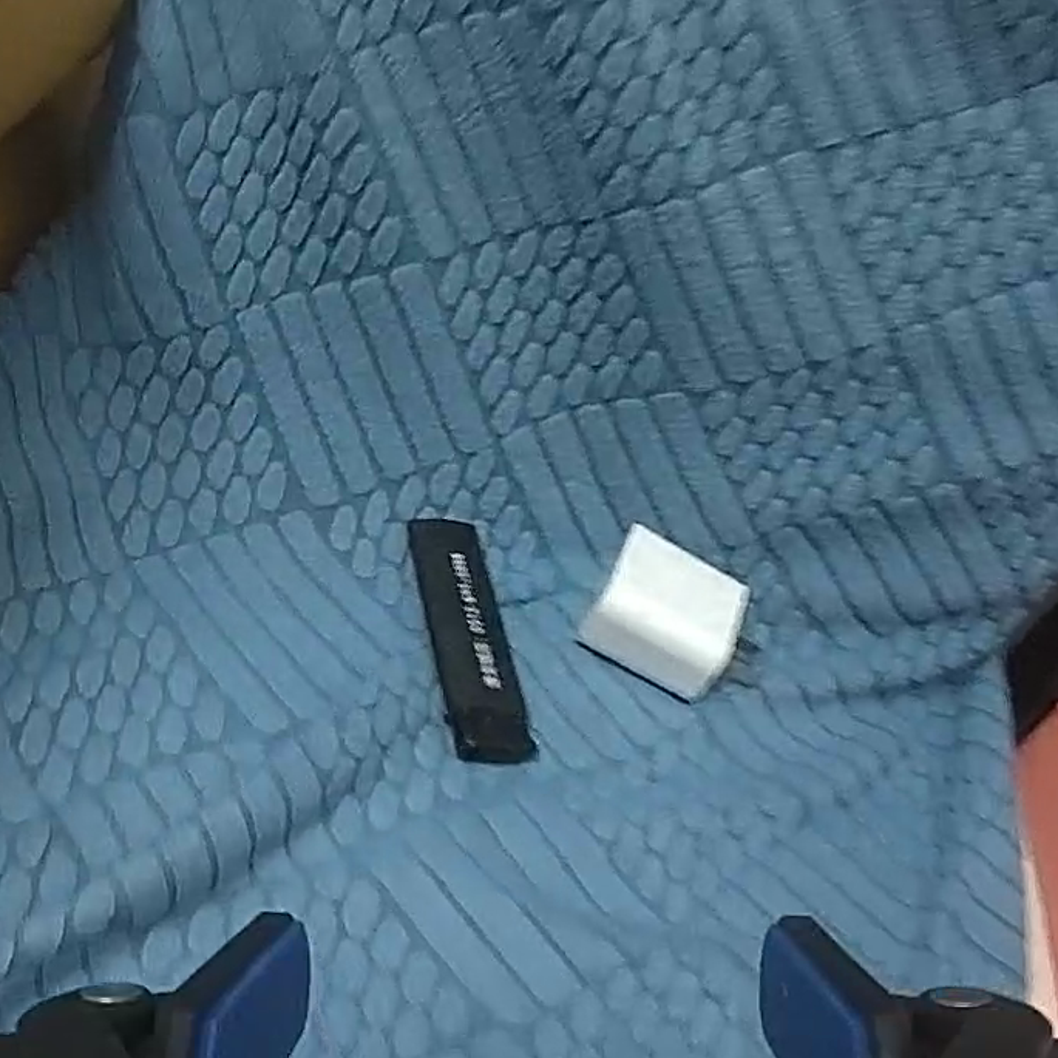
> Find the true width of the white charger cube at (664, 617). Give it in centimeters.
4.5
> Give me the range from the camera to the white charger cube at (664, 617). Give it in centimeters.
36.4
